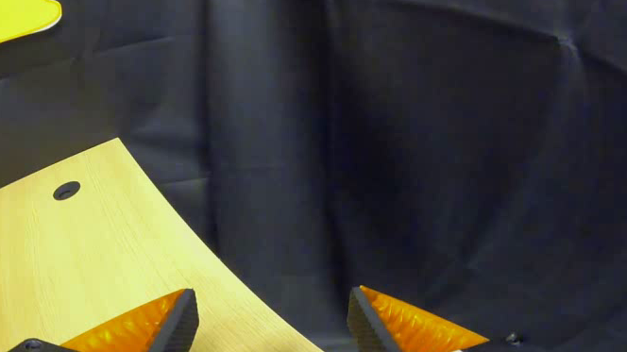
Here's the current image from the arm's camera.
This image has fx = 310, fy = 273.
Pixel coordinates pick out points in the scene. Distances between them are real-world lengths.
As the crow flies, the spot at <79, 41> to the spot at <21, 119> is 19.8 centimeters.
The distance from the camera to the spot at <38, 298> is 20.5 centimeters.
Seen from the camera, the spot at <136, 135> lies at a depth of 58.0 centimeters.
